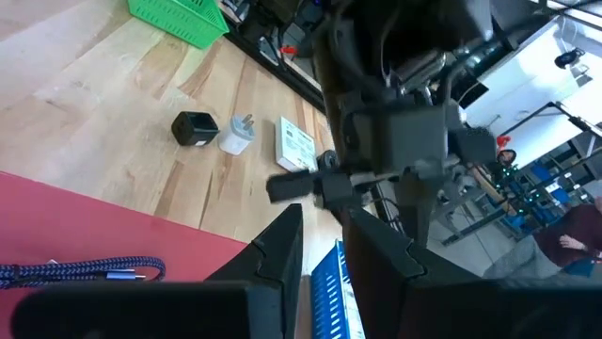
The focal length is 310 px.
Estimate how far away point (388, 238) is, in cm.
7.8
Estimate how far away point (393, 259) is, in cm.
6.8
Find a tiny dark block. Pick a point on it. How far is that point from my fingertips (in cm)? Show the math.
Where the fingertips would meet: pixel (330, 218), depth: about 10.9 cm
Tiny dark block: pixel (196, 127), depth: about 34.2 cm
Ahead = object depth - fingertip depth = 34.2 - 10.9 = 23.3 cm
Right of the fingertips: about -12.6 cm
Down from the fingertips: about -6.2 cm
Straight-line distance = sqrt(ahead^2 + right^2 + down^2) = sqrt(23.3^2 + (-12.6)^2 + (-6.2)^2) = 27.2 cm
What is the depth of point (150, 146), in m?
0.32
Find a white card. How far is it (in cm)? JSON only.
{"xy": [296, 146], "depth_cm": 51.3}
